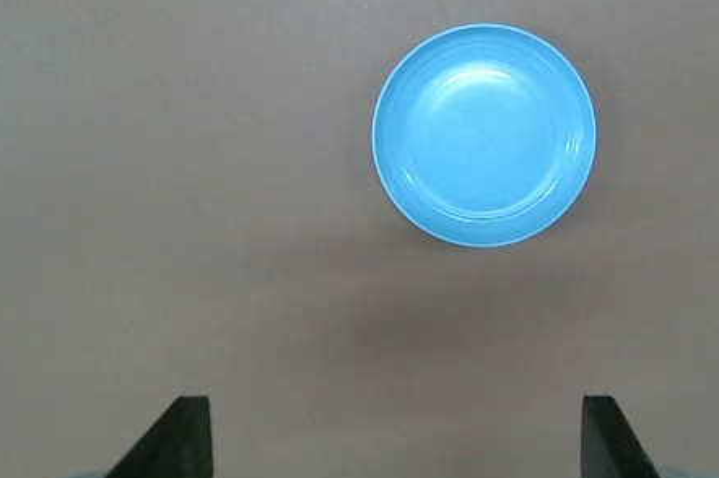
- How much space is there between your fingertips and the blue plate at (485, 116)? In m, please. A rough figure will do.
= 0.42
